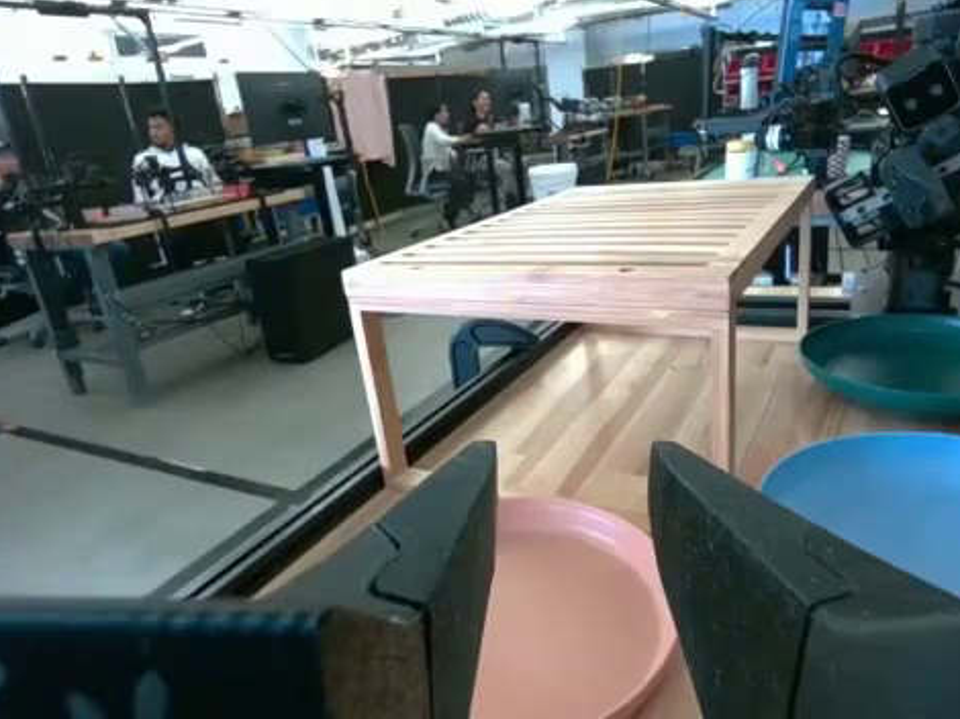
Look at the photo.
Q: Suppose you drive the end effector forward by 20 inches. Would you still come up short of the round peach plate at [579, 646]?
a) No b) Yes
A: a
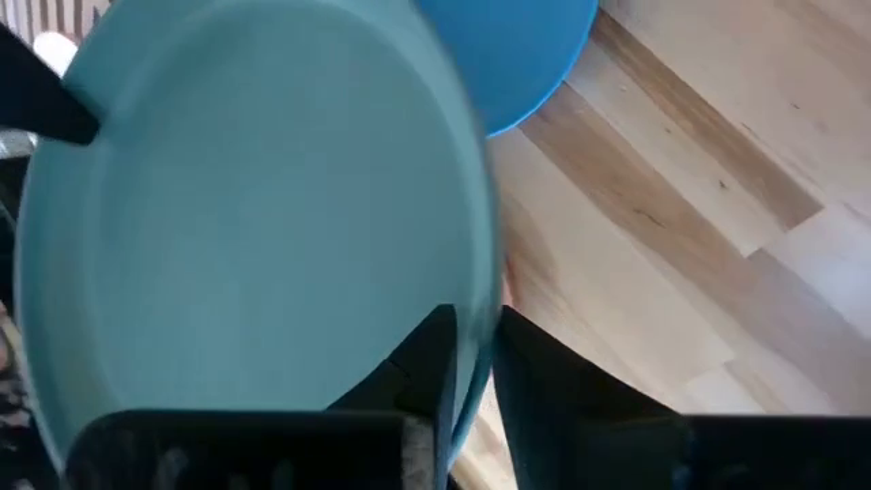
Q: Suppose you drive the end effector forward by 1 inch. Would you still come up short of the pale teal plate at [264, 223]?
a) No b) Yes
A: b
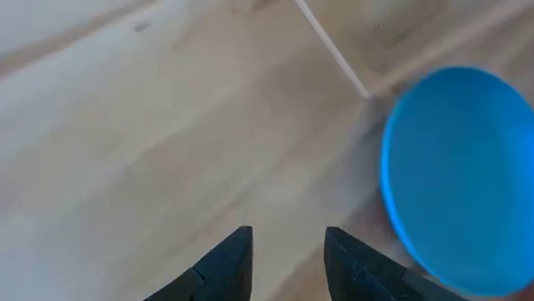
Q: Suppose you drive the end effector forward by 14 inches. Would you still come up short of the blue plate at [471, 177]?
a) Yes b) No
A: b
